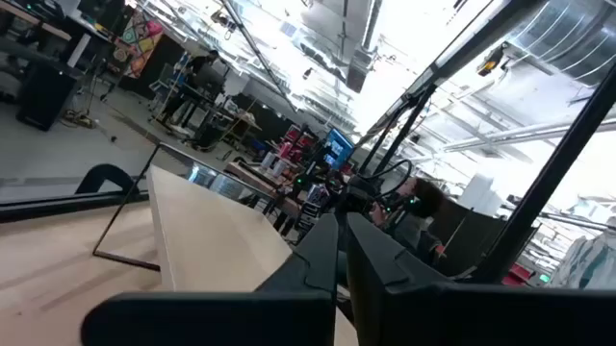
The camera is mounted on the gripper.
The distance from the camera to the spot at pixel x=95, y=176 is 0.60 metres.
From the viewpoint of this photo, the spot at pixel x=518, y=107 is 3.53 metres away.
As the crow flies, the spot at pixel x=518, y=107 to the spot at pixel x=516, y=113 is 0.16 metres.
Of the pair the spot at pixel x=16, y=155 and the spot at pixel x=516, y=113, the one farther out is the spot at pixel x=516, y=113.
